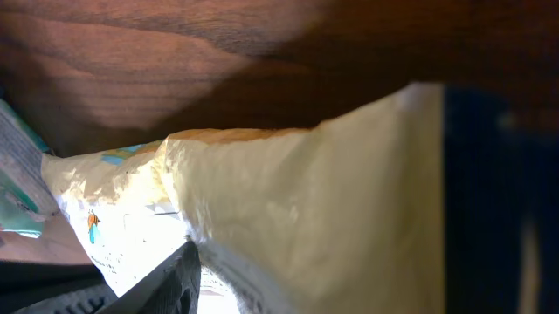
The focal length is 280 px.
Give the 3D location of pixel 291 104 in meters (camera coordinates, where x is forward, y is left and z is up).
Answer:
(0.085, -0.004, 0.015)

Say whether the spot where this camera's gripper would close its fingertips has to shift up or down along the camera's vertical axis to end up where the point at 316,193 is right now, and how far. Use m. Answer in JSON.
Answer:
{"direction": "up", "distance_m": 0.025}

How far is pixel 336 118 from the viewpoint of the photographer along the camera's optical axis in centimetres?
8.0

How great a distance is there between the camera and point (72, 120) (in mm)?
153

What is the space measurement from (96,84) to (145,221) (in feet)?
0.21

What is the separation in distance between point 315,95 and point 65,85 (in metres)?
0.13

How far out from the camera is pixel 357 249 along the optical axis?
0.225 feet

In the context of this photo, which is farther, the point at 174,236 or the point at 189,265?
the point at 174,236

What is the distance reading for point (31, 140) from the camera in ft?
0.59

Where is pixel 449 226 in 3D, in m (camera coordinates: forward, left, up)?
(0.065, -0.040, -0.016)

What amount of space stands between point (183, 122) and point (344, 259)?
0.256 feet

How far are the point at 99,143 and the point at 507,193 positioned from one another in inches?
6.82

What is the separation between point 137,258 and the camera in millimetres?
130

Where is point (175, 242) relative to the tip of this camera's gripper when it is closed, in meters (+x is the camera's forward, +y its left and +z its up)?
(0.017, 0.040, 0.001)

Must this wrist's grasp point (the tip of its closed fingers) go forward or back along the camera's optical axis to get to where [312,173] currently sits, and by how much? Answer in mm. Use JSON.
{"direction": "back", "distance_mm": 22}

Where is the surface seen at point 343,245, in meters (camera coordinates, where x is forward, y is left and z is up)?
(0.070, -0.016, -0.022)

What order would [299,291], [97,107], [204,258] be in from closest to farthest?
[299,291] → [204,258] → [97,107]

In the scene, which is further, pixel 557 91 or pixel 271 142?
pixel 271 142

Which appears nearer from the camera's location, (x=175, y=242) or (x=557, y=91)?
(x=557, y=91)

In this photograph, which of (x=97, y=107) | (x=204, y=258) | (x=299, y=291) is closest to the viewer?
(x=299, y=291)

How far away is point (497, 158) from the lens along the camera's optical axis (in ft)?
0.20

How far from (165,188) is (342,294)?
0.07 m

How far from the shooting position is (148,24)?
0.311ft

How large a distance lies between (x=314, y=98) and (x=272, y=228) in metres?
0.04

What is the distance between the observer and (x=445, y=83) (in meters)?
0.06

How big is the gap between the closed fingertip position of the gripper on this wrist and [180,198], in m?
0.04

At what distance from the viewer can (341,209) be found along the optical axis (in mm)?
69
